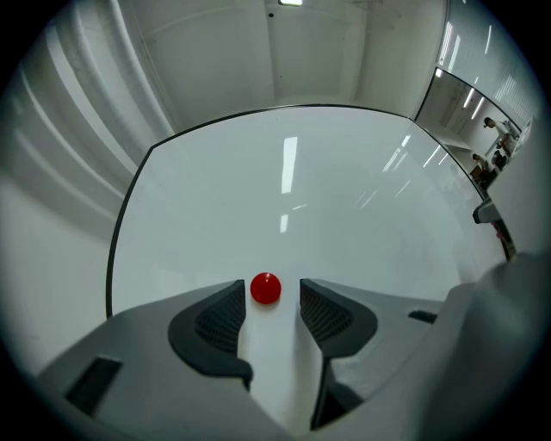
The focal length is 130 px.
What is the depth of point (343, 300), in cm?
6.1
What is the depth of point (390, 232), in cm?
14.6
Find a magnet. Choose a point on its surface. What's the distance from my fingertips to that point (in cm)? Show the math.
Where the fingertips would meet: at (283, 278), depth ≈ 11.0 cm
Magnet: at (265, 289), depth ≈ 11.7 cm
Forward = object depth - fingertip depth = 11.7 - 11.0 = 0.7 cm
Right of the fingertips ≈ -1.6 cm
Down from the fingertips ≈ 1.6 cm
Total distance = √(forward² + right² + down²) = √(0.7² + (-1.6)² + 1.6²) = 2.4 cm
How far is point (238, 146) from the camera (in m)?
0.243
